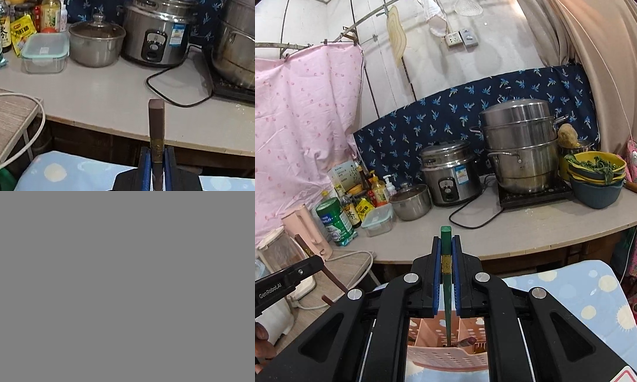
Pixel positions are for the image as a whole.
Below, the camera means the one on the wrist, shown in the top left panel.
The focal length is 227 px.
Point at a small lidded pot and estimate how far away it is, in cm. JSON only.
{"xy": [96, 42], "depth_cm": 65.5}
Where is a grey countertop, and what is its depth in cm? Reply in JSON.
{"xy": [119, 94], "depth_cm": 60.8}
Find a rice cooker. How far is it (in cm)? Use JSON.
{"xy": [157, 26], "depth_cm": 67.7}
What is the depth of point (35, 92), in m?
0.538
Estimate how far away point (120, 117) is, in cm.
52.8
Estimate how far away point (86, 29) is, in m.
0.666
